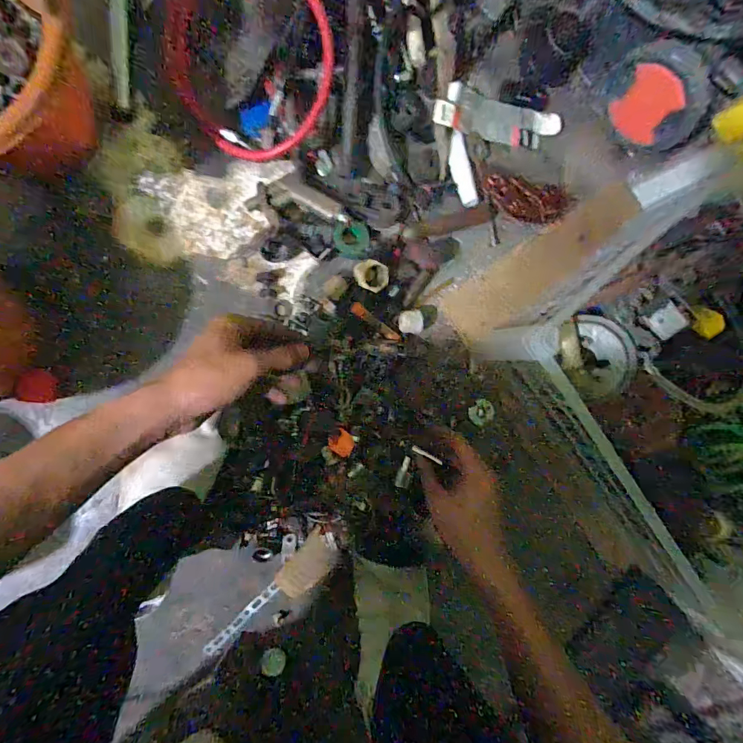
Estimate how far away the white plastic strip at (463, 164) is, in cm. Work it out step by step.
Endpoints: (453, 130), (472, 207)
Real size ≈ 10.2 cm
Size in pixels = √((472 - 453)² + (207 - 130)²) = 79 px
Focal length ≈ 400 px
Distance from the camera = focal length · real size / size in pixels = 400 · 10.2 / 79 = 51.6 cm
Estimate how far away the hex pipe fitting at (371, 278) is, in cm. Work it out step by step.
Endpoints: (353, 276), (389, 276)
Real size ≈ 4.4 cm
Size in pixels = 389 - 353 = 36 px
Distance from the camera = focal length · real size / size in pixels = 400 · 4.4 / 36 = 48.9 cm
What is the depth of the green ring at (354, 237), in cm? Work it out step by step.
Endpoints: (332, 240), (371, 240)
Real size ≈ 4.7 cm
Size in pixels = 371 - 332 = 39 px
Distance from the camera = focal length · real size / size in pixels = 400 · 4.7 / 39 = 48.2 cm
